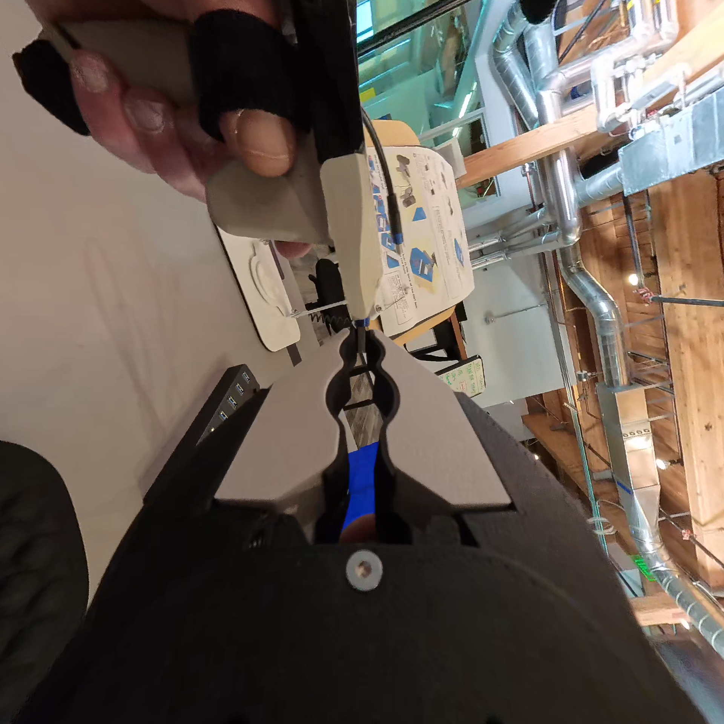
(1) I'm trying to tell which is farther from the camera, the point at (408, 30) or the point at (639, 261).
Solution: The point at (639, 261) is the farther one.
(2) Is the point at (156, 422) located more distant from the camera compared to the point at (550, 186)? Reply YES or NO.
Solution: NO
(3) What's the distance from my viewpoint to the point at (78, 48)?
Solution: Somewhere near 0.11m.
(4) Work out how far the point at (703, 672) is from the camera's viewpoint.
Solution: Close to 2.93m.
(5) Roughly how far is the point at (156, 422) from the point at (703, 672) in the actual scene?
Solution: Around 5.28m, point to point.
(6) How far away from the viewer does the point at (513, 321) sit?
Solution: Somewhere near 4.56m.
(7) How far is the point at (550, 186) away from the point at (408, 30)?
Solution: About 1.96m.
